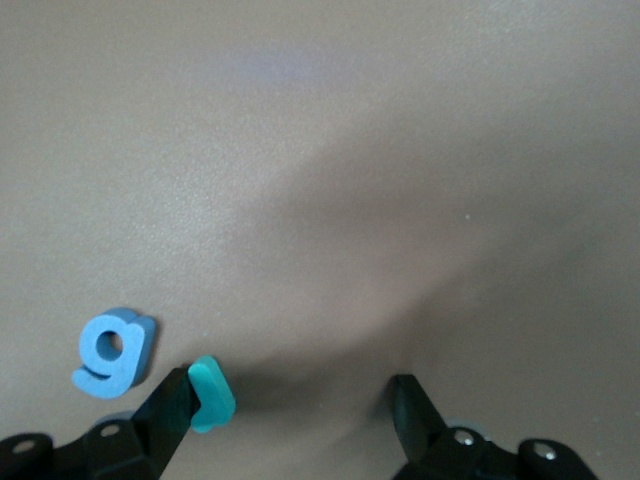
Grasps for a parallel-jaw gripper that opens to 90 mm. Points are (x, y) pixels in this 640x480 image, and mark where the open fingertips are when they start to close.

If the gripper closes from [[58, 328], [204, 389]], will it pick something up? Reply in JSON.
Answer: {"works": false, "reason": "blocked"}

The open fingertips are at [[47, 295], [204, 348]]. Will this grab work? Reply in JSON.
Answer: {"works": false, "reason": "blocked"}

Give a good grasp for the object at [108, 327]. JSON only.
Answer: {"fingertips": [[68, 310], [165, 392]]}

